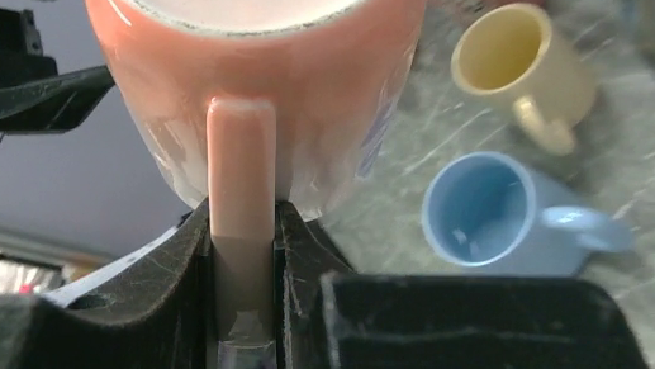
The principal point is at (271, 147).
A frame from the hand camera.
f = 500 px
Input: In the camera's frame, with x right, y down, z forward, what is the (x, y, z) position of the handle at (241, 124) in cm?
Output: [-0.6, -0.5, 10.5]
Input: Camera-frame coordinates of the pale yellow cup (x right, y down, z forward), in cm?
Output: [21.9, -7.9, 45.4]
